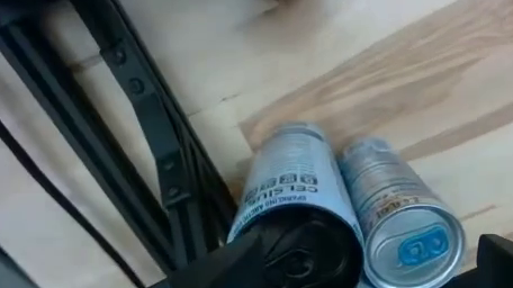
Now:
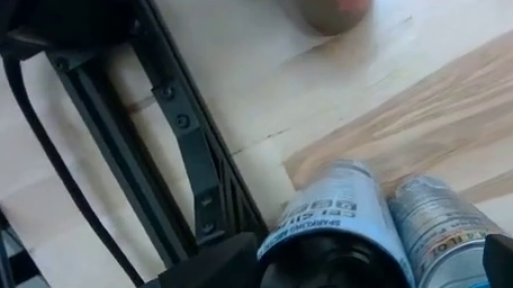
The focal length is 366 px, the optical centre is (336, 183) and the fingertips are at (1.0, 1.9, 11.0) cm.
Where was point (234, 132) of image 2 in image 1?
[188, 94]
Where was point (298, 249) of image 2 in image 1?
[272, 221]
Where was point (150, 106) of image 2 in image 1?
[95, 66]
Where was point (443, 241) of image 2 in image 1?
[385, 205]
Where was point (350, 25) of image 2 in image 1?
out of view
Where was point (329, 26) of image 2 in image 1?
out of view
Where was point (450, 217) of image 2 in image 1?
[392, 183]
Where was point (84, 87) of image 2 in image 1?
[21, 46]
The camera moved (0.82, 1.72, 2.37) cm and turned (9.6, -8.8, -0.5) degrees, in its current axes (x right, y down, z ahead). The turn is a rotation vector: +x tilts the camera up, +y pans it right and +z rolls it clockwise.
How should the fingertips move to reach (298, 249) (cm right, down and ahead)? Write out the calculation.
Match in image 1: (272, 221)
Lens distortion: small
Without the rotation = (272, 221) rotated by (-9.6, 8.8, 0.5) degrees = (327, 283)
Disparity in y = 283 - 249 = 34 px
Pixels from centre = 283 - 183 = 100 px
Depth = (focal length * move down - pixels from centre * move ahead) / disparity = (366 * 1.72 - 100 * 2.37) / 34 = (629.52 - 237) / 34 = 392.52 / 34 = 11.5 cm
Right of the camera = (x - centre x) * depth / focal length = (298 - 336) * 11.5 / 366 = -1.2 cm
Down from the camera = (y - centre y) * depth / focal length = (249 - 183) * 11.5 / 366 = 2.1 cm
From the fingertips = (right, down, depth) - fingertips = (-1.2, 2.1, 11.5) - (1.0, 1.9, 11.0) = (-2.2, 0.2, 0.5) cm
Would closing now pinch that exact spot? maybe
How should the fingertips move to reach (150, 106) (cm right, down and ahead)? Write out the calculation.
Match in image 1: (95, 66)
Lens distortion: small
Without the rotation = (95, 66) rotated by (-9.6, 8.8, 0.5) degrees = (176, 136)
Disparity in y = 136 - 106 = 30 px
Pixels from centre = 136 - 183 = -47 px
Depth = (focal length * move down - pixels from centre * move ahead) / disparity = (366 * 1.72 - (-47) * 2.37) / 30 = (629.52 - (-111.39)) / 30 = 740.91 / 30 = 24.7 cm
Right of the camera: about -12.7 cm
Down from the camera: about -5.3 cm
From the fingertips = (right, down, depth) - fingertips = (-12.7, -5.3, 24.7) - (1.0, 1.9, 11.0) = (-13.7, -7.2, 13.7) cm
Would closing now pinch that exact spot? no
